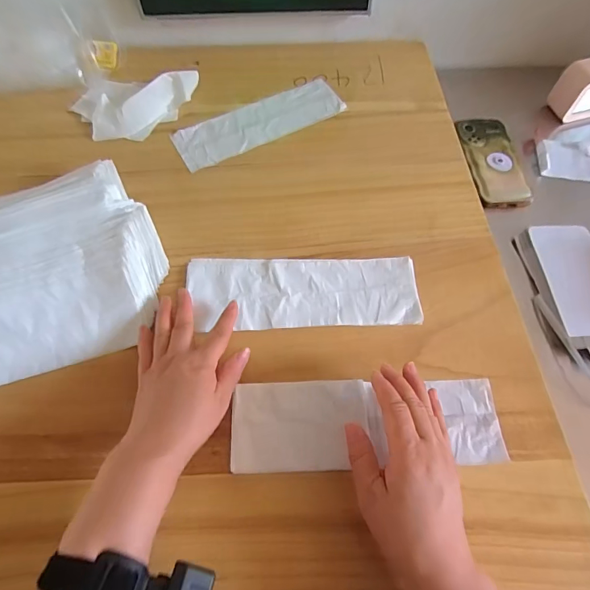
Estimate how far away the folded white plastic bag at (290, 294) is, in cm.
45.4
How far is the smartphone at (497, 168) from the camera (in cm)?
60.3
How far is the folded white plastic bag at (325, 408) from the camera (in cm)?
39.1
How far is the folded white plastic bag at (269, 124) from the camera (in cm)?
57.2
